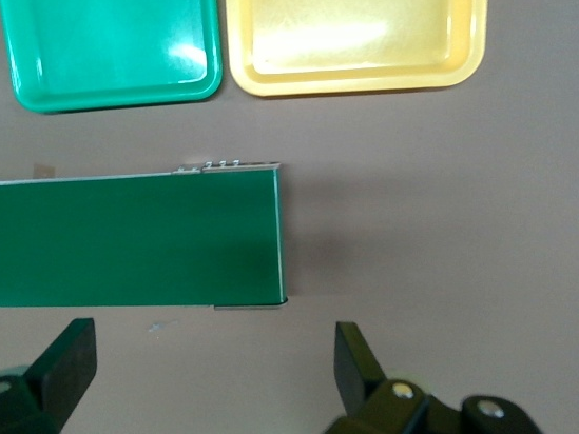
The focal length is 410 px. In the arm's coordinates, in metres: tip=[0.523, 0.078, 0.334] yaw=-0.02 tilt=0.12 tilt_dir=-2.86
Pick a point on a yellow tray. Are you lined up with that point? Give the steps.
Yellow tray: pixel (339, 10)
Where the gripper would land: (264, 200)
Error right in the image ≈ 0.080 m
Error up in the image ≈ 0.204 m
Image right, in the arm's axes = (cos(yaw), sin(yaw)) = (cos(-0.02), sin(-0.02)) = (1.000, -0.020)
Image up, in the arm's axes = (-sin(yaw), cos(yaw)) = (0.020, 1.000)
Move = error right × image right + error up × image up = 0.080 × (1.000, -0.020) + 0.204 × (0.020, 1.000) = (0.084, 0.202) m
Target = tip + move = (0.523, 0.078) + (0.084, 0.202) = (0.607, 0.280) m
Length of the move = √(0.084² + 0.202²) = 0.219 m
Lined up (within 0.02 m)? 0.219 ≥ 0.02, so no
